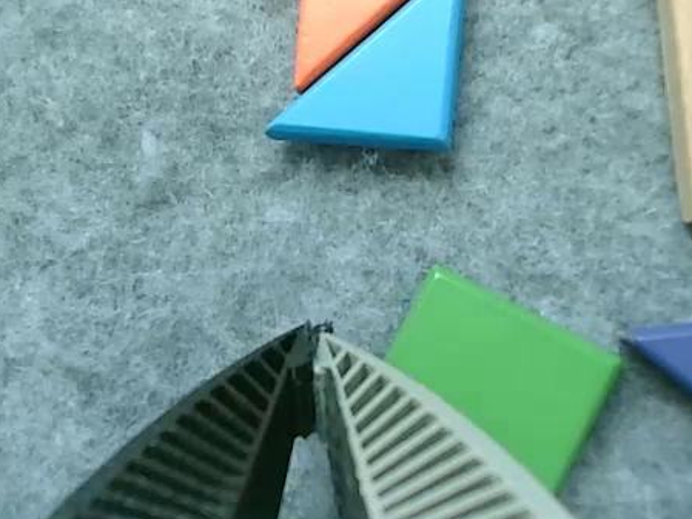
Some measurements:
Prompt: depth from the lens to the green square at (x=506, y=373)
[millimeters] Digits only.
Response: 120

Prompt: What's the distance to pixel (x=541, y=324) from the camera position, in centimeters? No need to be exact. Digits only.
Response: 12

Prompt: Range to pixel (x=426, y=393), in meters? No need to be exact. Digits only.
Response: 0.10

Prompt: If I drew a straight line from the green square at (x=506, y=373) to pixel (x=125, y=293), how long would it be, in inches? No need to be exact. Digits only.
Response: 3

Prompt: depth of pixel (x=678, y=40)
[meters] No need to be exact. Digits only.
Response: 0.12

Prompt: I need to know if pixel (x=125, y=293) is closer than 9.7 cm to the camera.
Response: No.

